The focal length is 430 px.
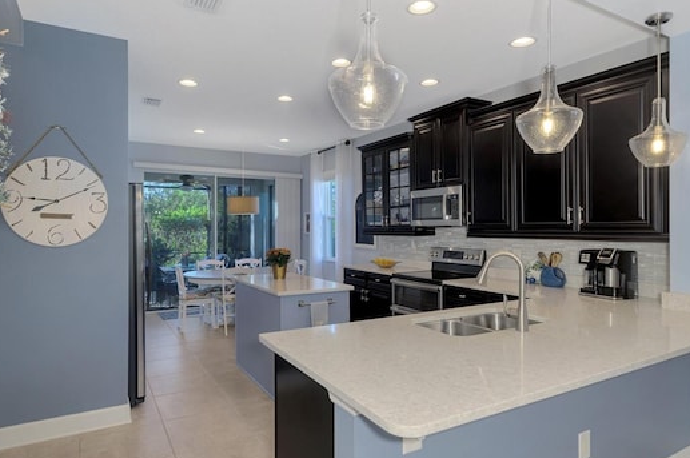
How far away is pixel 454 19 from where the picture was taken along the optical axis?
2.64 metres

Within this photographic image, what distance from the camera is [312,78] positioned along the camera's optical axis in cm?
366

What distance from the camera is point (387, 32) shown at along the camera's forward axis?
9.16ft

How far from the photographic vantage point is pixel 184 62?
3.21 meters

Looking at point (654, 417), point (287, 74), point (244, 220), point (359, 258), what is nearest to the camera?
point (654, 417)

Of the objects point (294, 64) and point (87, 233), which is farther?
point (294, 64)

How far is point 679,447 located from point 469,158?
2467 millimetres

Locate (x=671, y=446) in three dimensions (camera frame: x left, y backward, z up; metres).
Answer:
(-1.78, -2.48, -1.19)

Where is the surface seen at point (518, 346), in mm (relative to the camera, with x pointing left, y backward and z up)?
(-709, -1816, -481)

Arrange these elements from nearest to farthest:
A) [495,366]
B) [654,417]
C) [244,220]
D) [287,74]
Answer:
[495,366]
[654,417]
[287,74]
[244,220]

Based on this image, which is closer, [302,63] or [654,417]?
[654,417]

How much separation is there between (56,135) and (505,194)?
11.0 ft

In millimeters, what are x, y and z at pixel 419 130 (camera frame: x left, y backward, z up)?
(-778, -4515, 1041)

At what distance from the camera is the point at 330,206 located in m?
7.05

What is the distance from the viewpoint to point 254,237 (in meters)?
7.43

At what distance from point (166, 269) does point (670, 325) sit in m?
6.37

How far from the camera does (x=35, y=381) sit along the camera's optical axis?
2.65m

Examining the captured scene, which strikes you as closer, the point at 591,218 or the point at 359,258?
the point at 591,218

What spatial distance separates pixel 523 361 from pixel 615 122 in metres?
2.07

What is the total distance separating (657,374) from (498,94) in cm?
264

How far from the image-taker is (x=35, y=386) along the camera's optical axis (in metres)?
2.66

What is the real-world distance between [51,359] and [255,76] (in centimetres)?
259

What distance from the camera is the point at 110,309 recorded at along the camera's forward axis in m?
2.86
